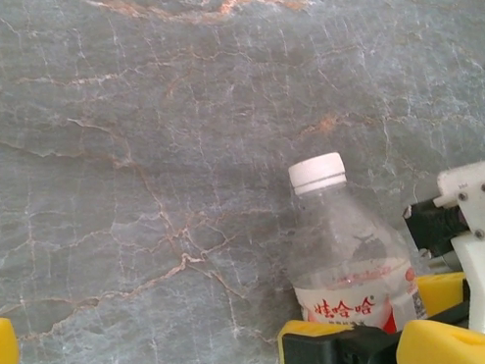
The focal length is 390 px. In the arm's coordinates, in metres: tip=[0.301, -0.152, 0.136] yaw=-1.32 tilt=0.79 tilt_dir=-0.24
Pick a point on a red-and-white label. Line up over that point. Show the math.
Red-and-white label: at (354, 304)
Going straight down, the gripper lands at: (108, 309)
Offset right in the image ≈ 0.116 m
Offset up in the image ≈ 0.000 m
Image right, in the arm's axes = (cos(yaw), sin(yaw)) = (cos(-1.32), sin(-1.32)) = (0.248, -0.969)
Image up, in the arm's axes = (-sin(yaw), cos(yaw)) = (0.969, 0.248)
Move = offset right * image right + offset up * image up = 0.116 * (0.248, -0.969) + 0.000 * (0.969, 0.248) = (0.029, -0.112) m
New position = tip + move = (0.301, -0.152) + (0.029, -0.112) = (0.330, -0.264) m
Distance to move = sqrt(0.029^2 + (-0.112)^2) = 0.116 m
Lined up to begin with (within 0.02 m)? 0.116 >= 0.02, so no
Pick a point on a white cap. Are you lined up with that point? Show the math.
White cap: at (317, 171)
Going straight down, the gripper lands at: (108, 309)
Offset right in the image ≈ 0.108 m
Offset up in the image ≈ 0.075 m
Image right, in the arm's axes = (cos(yaw), sin(yaw)) = (cos(-1.32), sin(-1.32)) = (0.248, -0.969)
Image up, in the arm's axes = (-sin(yaw), cos(yaw)) = (0.969, 0.248)
Move = offset right * image right + offset up * image up = 0.108 * (0.248, -0.969) + 0.075 * (0.969, 0.248) = (0.099, -0.086) m
New position = tip + move = (0.301, -0.152) + (0.099, -0.086) = (0.400, -0.238) m
Distance to move = sqrt(0.099^2 + (-0.086)^2) = 0.131 m
Lined up (within 0.02 m)? 0.131 >= 0.02, so no
